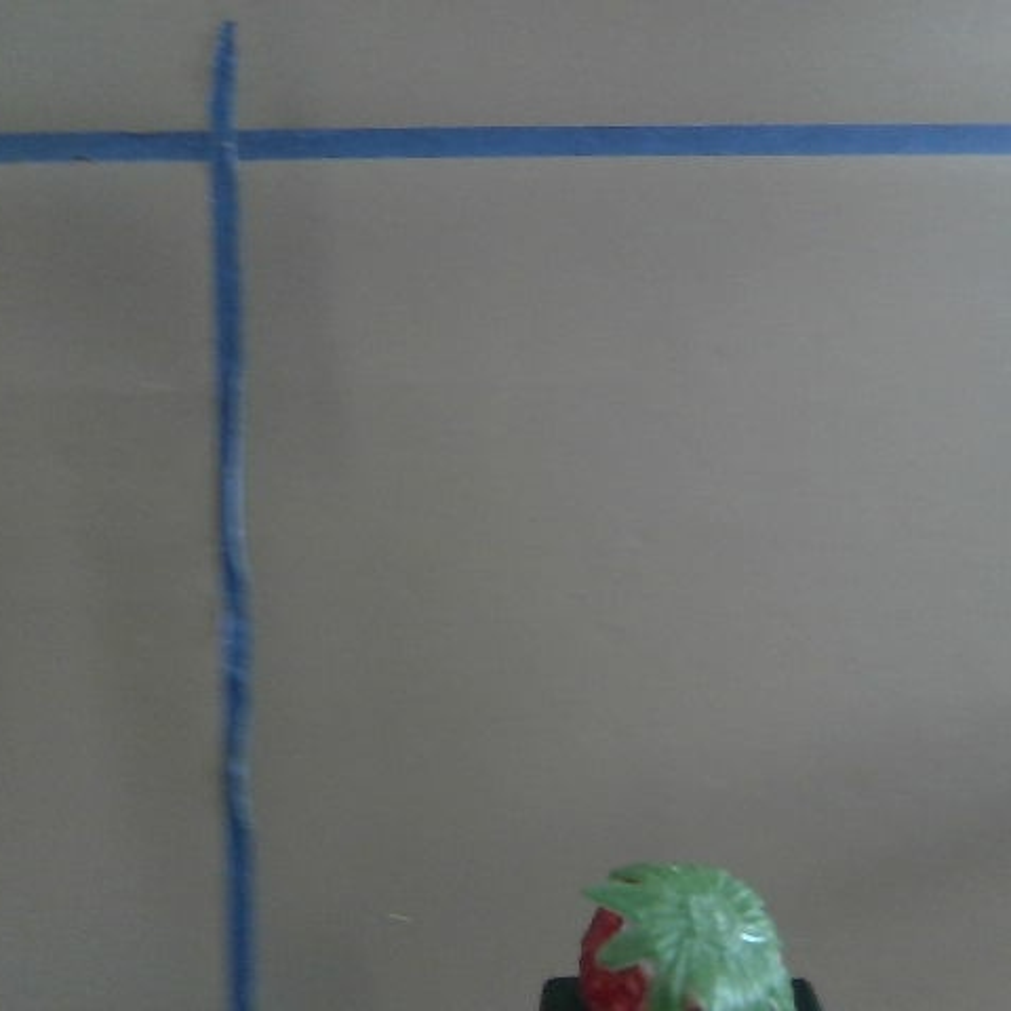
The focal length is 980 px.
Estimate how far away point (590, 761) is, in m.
0.351
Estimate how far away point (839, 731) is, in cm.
35.2
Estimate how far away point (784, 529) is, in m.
0.344
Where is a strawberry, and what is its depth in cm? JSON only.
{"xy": [687, 955], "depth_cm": 15.3}
